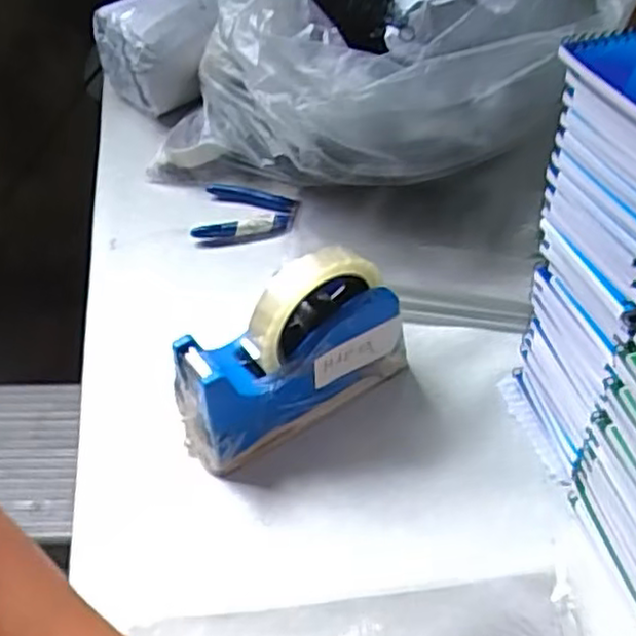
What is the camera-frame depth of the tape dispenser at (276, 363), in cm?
48.2
